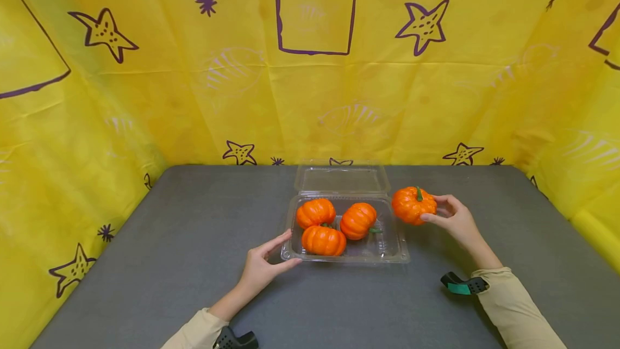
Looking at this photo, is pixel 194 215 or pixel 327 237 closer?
pixel 327 237

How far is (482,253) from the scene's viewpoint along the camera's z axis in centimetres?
40.2

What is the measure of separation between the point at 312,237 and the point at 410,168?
1.301 feet

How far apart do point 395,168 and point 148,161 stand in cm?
69.4

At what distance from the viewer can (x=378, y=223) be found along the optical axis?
0.56 metres

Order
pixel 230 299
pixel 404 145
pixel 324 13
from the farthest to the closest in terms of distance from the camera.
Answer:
pixel 404 145
pixel 324 13
pixel 230 299

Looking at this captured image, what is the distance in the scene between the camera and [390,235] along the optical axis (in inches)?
20.66

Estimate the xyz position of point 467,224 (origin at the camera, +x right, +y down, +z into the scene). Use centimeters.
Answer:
(27.1, 9.6, 42.6)

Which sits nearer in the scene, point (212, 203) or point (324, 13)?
point (324, 13)

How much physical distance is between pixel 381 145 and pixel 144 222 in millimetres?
624

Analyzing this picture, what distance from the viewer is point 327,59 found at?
1.715ft

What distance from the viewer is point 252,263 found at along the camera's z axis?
433 mm

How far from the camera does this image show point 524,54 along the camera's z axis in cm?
49.7

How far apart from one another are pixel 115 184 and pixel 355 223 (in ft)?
1.73

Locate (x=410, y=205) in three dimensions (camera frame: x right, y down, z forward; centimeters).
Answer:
(18.4, 6.3, 45.8)

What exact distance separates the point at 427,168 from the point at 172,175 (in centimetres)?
72.0

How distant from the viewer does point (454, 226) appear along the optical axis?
427 mm

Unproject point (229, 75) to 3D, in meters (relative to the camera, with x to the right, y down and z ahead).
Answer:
(-0.181, -0.247, 0.573)

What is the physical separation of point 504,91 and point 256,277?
672 millimetres

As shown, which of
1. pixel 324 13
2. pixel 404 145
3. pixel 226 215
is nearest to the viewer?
pixel 324 13

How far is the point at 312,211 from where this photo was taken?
19.88 inches

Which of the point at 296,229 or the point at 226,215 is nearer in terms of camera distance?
the point at 296,229

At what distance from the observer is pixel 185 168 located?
745mm
